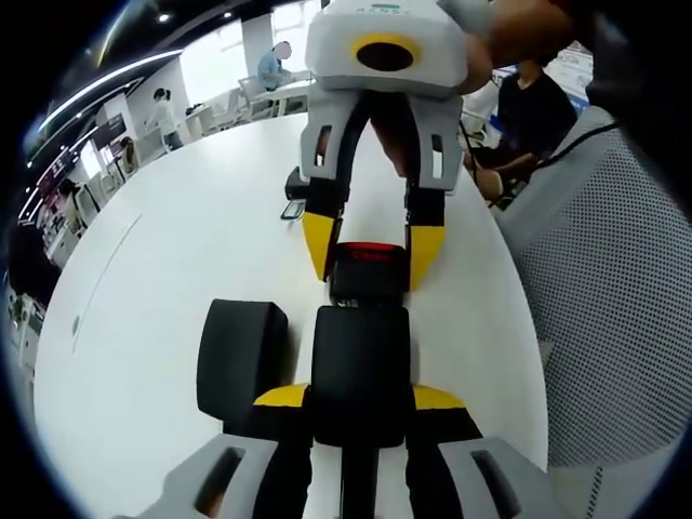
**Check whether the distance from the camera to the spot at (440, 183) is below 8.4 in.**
yes

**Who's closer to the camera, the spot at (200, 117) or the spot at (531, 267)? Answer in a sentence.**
Looking at the spot at (200, 117) and the spot at (531, 267), what sits nearer the lens is the spot at (531, 267).

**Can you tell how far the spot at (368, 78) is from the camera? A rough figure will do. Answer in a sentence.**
From the lens, the spot at (368, 78) is about 4 in away.

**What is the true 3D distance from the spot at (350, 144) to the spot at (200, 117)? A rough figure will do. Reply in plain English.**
Straight-line distance, the spot at (350, 144) to the spot at (200, 117): 145 in.

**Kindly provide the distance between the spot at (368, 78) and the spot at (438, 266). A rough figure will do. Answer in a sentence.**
The segment joining the spot at (368, 78) and the spot at (438, 266) has a length of 6 in.

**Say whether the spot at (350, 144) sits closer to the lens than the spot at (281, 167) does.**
yes

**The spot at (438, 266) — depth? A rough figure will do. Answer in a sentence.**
Looking through the camera, the spot at (438, 266) is about 7 in away.

